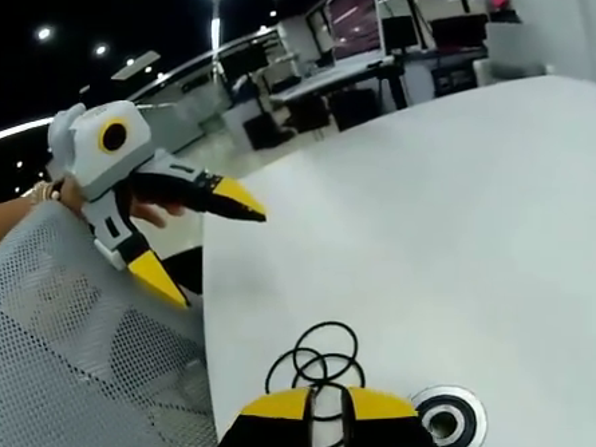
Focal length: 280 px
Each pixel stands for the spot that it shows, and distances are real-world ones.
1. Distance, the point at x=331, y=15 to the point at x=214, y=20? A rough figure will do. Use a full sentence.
The point at x=331, y=15 and the point at x=214, y=20 sit about 410 centimeters from each other.
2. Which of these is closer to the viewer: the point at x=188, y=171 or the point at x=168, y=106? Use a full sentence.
Of the point at x=188, y=171 and the point at x=168, y=106, the shallower in depth is the point at x=188, y=171.
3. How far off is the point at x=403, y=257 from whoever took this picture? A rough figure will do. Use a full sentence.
Measured from the camera, the point at x=403, y=257 is 21 centimeters away.
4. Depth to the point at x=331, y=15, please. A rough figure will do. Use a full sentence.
Seen from the camera, the point at x=331, y=15 lies at a depth of 70 centimeters.
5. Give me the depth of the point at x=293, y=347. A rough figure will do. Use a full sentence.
The point at x=293, y=347 sits 18 centimeters from the camera.
